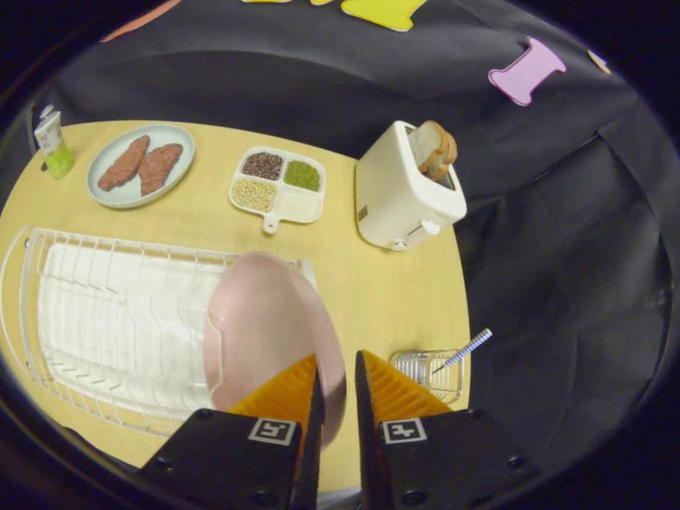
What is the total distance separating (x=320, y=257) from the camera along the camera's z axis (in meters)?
0.402

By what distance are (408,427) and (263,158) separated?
48.2 centimetres

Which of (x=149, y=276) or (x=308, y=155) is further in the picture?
(x=308, y=155)

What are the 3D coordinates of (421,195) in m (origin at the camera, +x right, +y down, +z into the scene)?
(0.116, -0.097, 0.324)

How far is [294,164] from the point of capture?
44.2 centimetres

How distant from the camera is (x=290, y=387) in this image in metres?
0.102

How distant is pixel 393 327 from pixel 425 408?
0.337 metres

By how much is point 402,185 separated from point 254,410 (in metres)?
0.342

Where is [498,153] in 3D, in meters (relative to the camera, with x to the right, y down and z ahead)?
(0.501, -0.376, 0.587)

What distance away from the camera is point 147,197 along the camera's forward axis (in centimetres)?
28.3

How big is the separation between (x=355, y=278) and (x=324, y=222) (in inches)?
4.95

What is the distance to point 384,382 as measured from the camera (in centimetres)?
10.4

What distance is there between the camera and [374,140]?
0.577m

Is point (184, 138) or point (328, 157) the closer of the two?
point (184, 138)

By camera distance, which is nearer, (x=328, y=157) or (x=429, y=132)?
(x=429, y=132)

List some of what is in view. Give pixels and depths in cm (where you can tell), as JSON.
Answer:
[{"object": "spoon", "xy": [466, 349], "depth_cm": 28.5}, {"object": "pink plate", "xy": [263, 326]}, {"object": "wire basket", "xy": [430, 372]}]

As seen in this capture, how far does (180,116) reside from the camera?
40.5 centimetres

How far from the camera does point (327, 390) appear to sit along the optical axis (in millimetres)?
107
